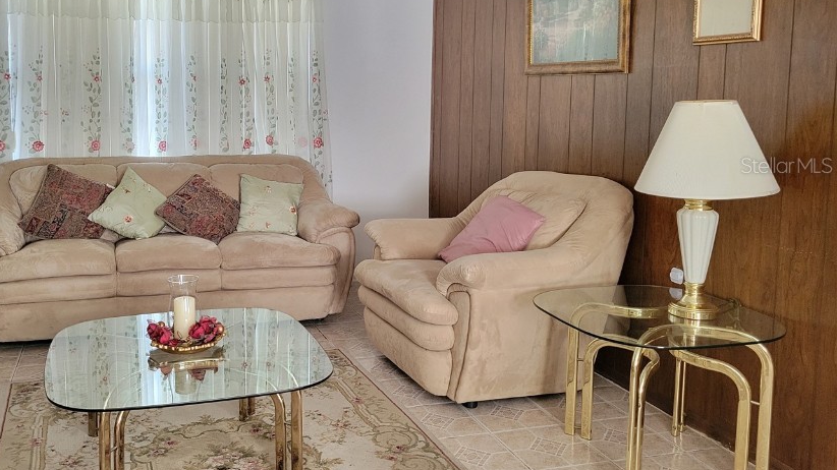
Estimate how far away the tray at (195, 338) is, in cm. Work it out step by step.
Edges: (147, 338), (225, 331)
Real span ≈ 27.7 cm
Span in the image = √((225 - 147)² + (338 - 331)²) = 78 px
Focal length ≈ 780 px
Depth = focal length · real span / span in the image = 780 · 27.7 / 78 = 277.0 cm
